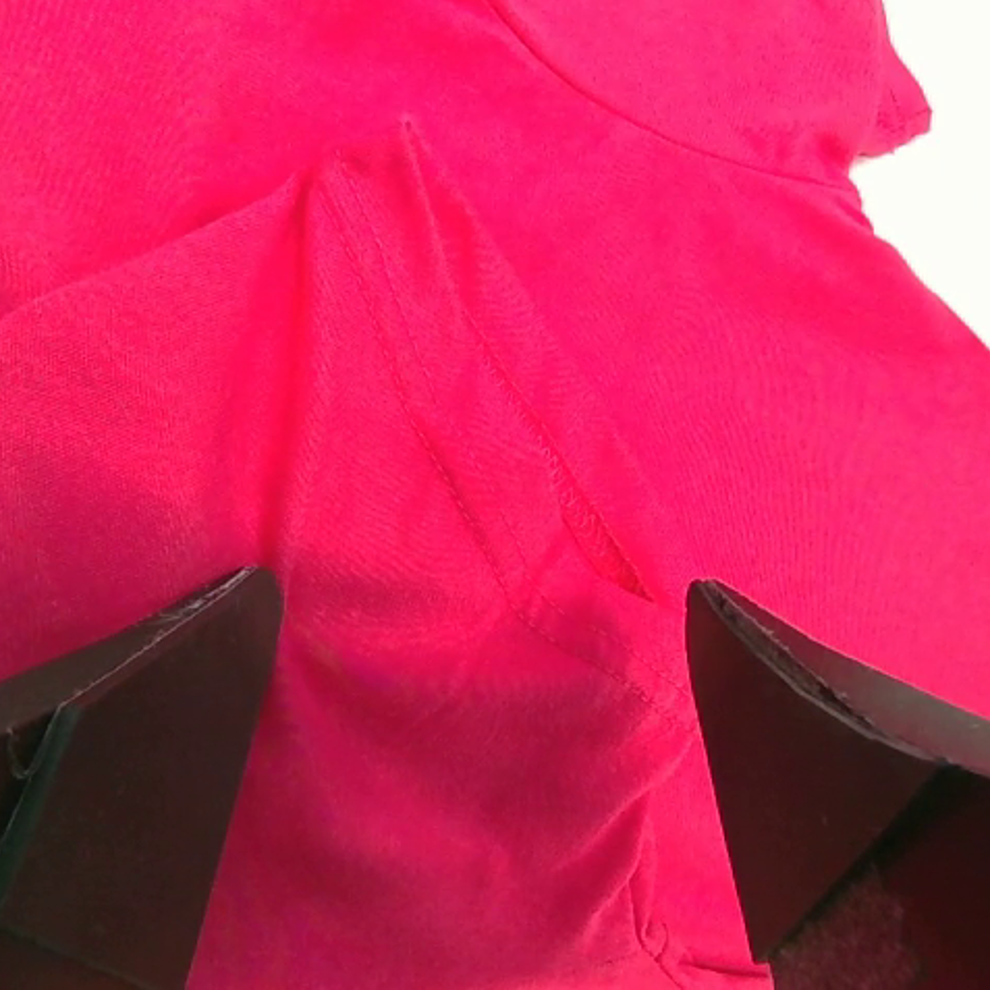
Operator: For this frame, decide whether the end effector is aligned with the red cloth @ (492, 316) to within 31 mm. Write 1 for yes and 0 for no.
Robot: 1
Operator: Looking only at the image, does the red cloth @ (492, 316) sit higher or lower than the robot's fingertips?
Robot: higher
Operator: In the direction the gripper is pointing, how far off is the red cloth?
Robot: 56 mm
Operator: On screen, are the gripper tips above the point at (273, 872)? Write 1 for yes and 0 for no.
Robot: 1
